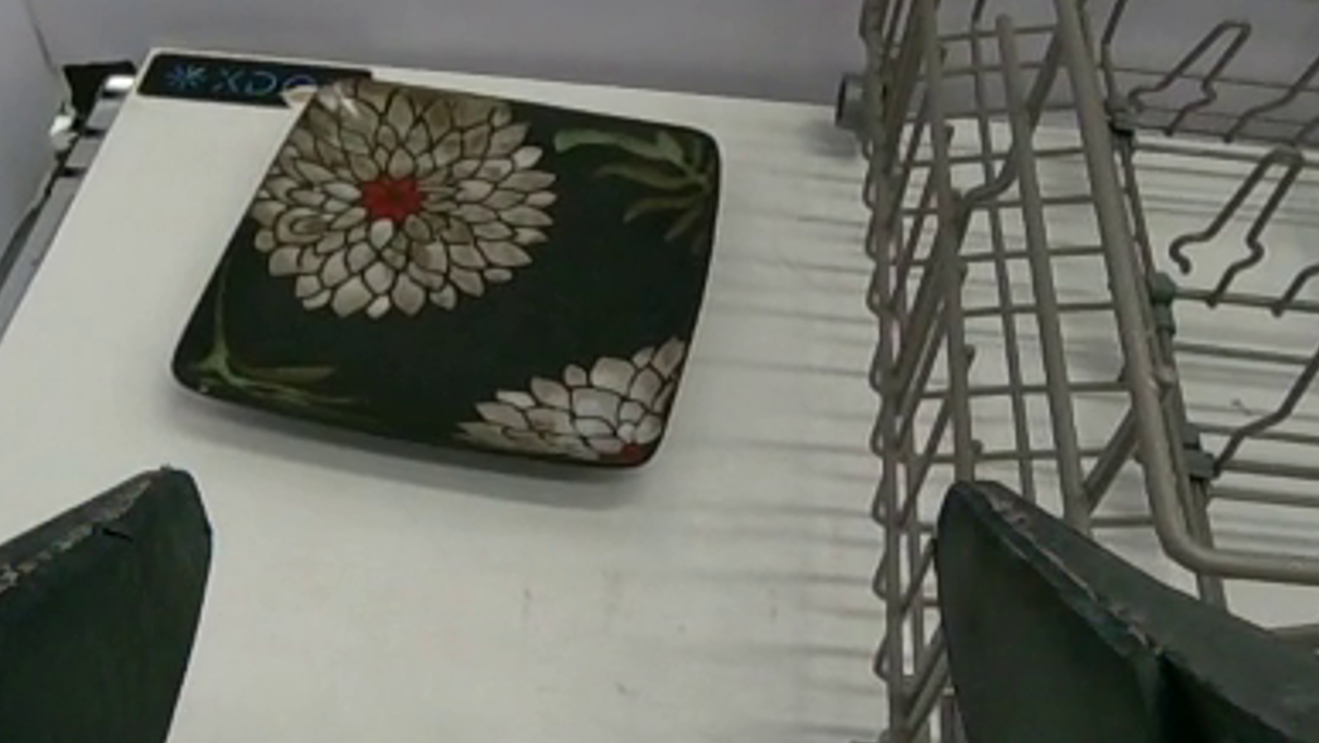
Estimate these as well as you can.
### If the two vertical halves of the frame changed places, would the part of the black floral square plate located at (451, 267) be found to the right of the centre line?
yes

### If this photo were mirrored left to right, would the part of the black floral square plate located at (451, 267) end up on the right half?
yes

